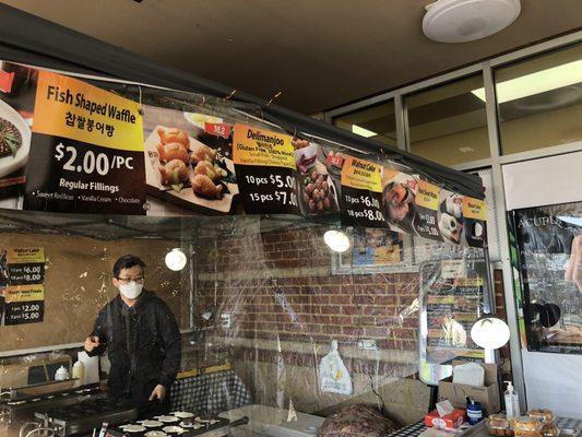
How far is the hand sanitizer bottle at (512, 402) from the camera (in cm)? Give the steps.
Edges: (509, 381), (513, 418)
True size ~ 19.4 cm
Apparent size = sqrt((513 - 509)**2 + (418 - 381)**2) = 37 px
Focal length ~ 460 px
Distance = focal length * true size / apparent size = 460 * 19.4 / 37 = 241.2 cm
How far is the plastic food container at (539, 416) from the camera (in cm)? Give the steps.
Edges: (527, 414), (554, 416)
True size ~ 13.2 cm
Apparent size = sqrt((554 - 527)**2 + (416 - 414)**2) = 27 px
Distance = focal length * true size / apparent size = 460 * 13.2 / 27 = 224.9 cm
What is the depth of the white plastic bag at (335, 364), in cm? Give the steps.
Edges: (332, 340), (338, 394)
True size ~ 38.5 cm
Apparent size = sqrt((338 - 332)**2 + (394 - 340)**2) = 54 px
Distance = focal length * true size / apparent size = 460 * 38.5 / 54 = 328.0 cm
